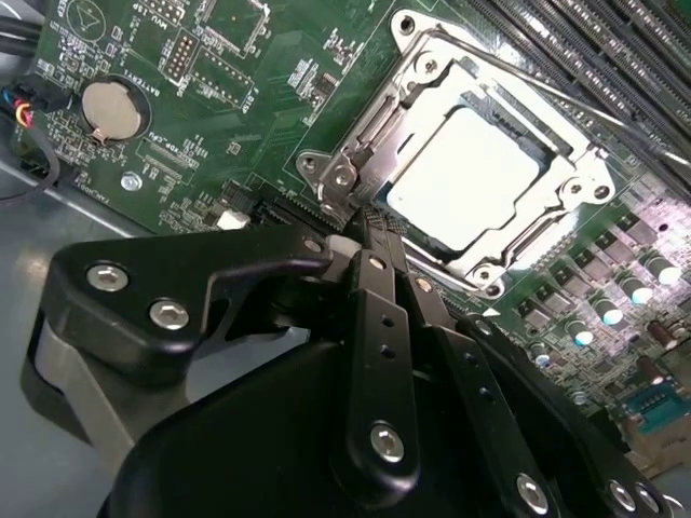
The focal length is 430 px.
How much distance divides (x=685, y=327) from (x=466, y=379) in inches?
6.45

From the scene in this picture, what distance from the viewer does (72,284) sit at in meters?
0.066

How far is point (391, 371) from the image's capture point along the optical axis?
77mm

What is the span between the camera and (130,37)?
13.8 centimetres

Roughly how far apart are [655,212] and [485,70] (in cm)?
8.8

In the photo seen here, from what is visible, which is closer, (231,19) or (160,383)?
(160,383)

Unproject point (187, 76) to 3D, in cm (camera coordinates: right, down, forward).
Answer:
(-5.3, -6.1, 14.4)

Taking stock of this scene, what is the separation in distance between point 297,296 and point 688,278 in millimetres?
169

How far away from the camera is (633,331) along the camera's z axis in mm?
191

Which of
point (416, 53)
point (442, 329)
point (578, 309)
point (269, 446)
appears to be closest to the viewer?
point (269, 446)

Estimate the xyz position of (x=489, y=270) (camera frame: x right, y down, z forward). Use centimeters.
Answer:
(5.8, 0.5, 17.0)

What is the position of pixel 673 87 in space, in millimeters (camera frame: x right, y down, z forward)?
(107, -55, 137)

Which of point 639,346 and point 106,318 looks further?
point 639,346

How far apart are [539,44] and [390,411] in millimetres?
123

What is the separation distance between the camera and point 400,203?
0.511ft

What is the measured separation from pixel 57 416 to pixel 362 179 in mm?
111

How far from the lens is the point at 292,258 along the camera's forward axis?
0.330 feet

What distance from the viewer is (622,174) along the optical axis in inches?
6.08

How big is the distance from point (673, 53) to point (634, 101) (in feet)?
0.053

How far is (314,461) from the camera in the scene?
0.205ft

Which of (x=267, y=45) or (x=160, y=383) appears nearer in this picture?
(x=160, y=383)

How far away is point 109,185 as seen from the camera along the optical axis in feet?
0.543

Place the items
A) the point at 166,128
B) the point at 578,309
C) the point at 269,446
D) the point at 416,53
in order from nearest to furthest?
1. the point at 269,446
2. the point at 416,53
3. the point at 166,128
4. the point at 578,309
